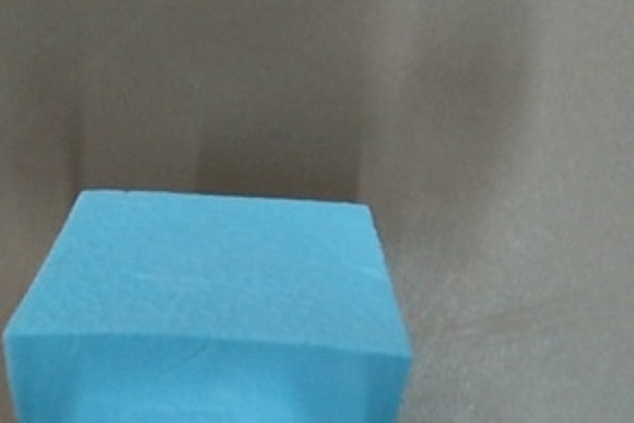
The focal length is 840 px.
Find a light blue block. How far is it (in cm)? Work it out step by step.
Position in the image: (205, 346)
Opposite edges: (20, 421), (392, 421)
Apparent size = 392 - 20 = 372 px
Actual size ≈ 5.6 cm
Depth = focal length · actual size / apparent size = 840 · 5.6 / 372 = 12.6 cm
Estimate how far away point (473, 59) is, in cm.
17.5
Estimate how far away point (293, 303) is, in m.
0.131
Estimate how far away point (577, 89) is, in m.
0.174
